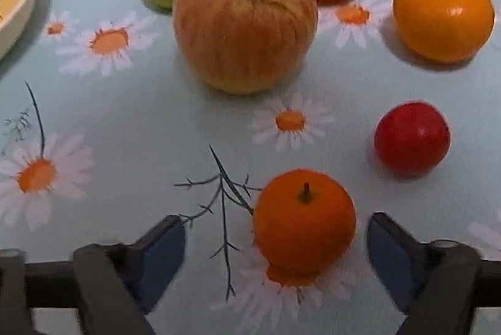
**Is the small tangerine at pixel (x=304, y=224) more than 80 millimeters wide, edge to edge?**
Nope

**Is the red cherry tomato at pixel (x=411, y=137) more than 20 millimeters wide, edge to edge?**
Yep

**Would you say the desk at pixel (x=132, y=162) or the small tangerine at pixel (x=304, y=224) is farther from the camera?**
The desk

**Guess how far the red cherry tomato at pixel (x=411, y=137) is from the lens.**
Around 18.5 centimeters

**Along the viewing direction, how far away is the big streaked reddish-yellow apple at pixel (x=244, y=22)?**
Around 19.3 centimeters

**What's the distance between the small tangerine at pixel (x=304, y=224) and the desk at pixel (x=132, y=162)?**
Around 10.0 centimeters

